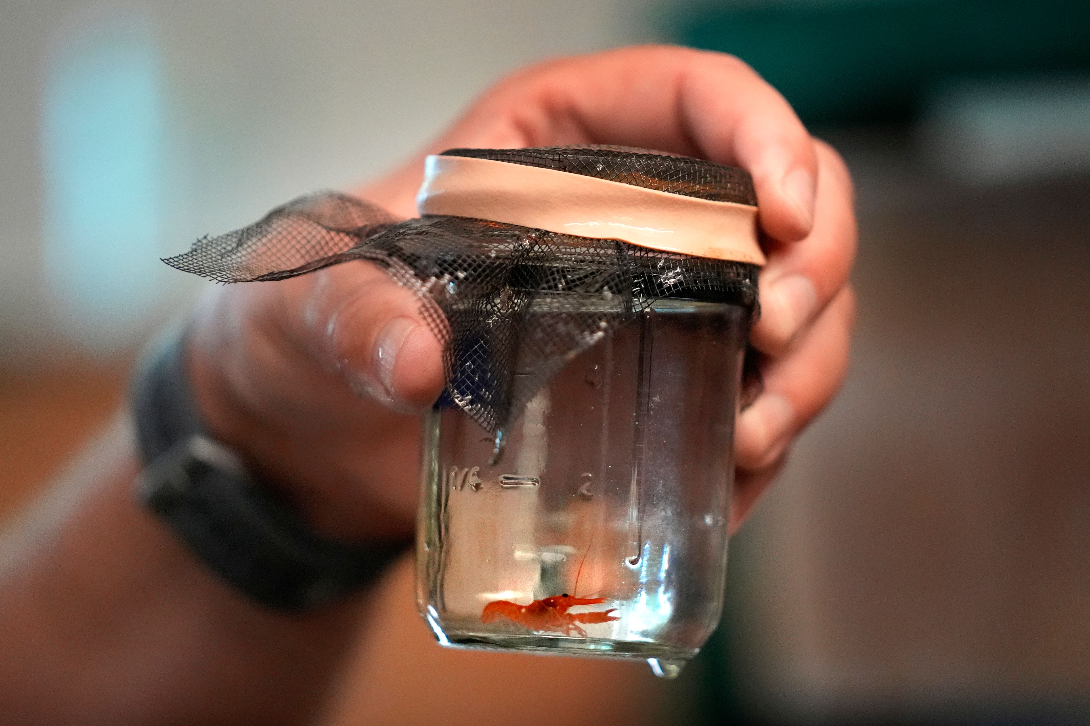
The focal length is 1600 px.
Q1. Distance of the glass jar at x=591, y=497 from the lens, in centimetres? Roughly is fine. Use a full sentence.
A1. The glass jar at x=591, y=497 appears at a camera distance of 34cm.

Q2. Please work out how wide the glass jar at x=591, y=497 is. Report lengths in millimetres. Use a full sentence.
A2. A grasp on the glass jar at x=591, y=497 requires a jaw opening of about 75mm.

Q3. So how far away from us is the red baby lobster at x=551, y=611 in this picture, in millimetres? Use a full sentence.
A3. The distance from the camera to the red baby lobster at x=551, y=611 is 338mm.

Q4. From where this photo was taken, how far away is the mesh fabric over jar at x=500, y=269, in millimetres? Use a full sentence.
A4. From the lens, the mesh fabric over jar at x=500, y=269 is about 341mm away.

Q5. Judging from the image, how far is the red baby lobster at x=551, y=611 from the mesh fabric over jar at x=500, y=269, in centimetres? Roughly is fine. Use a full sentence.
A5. The actual distance between the red baby lobster at x=551, y=611 and the mesh fabric over jar at x=500, y=269 is close to 7cm.

